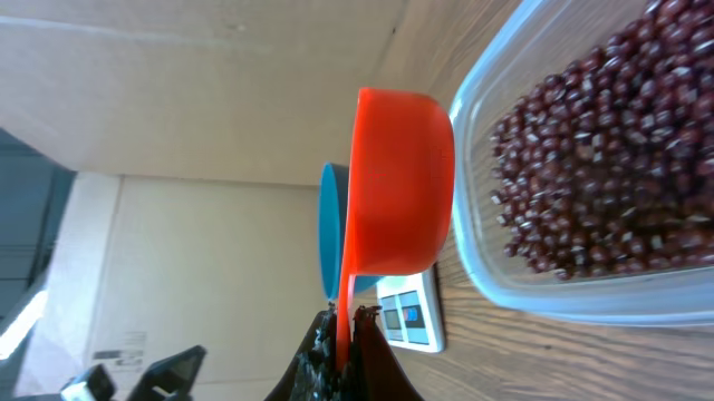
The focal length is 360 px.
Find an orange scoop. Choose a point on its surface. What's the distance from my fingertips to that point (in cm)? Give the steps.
Where the fingertips would meet: at (353, 331), depth ≈ 9.5 cm
Orange scoop: at (403, 135), depth ≈ 9.8 cm
Ahead = object depth − fingertip depth = 9.8 − 9.5 = 0.3 cm
Right of the fingertips ≈ 1.4 cm
Down from the fingertips ≈ -5.2 cm
Total distance = √(ahead² + right² + down²) = √(0.3² + 1.4² + (-5.2)²) = 5.4 cm
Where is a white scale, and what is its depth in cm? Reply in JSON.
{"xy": [407, 296], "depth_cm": 40.1}
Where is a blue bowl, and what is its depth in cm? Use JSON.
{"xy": [336, 173], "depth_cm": 39.3}
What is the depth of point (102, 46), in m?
0.538
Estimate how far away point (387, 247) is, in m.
0.098
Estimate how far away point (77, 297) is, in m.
1.059
